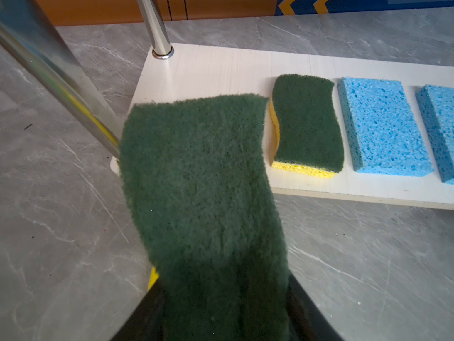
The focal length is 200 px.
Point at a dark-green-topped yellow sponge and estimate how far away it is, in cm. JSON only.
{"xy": [310, 153], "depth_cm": 19.8}
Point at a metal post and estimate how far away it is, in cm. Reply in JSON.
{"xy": [7, 11], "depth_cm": 8.6}
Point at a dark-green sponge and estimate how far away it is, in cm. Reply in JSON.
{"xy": [197, 190], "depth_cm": 8.3}
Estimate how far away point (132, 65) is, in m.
0.364
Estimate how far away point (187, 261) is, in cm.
7.6
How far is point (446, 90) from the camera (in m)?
0.247
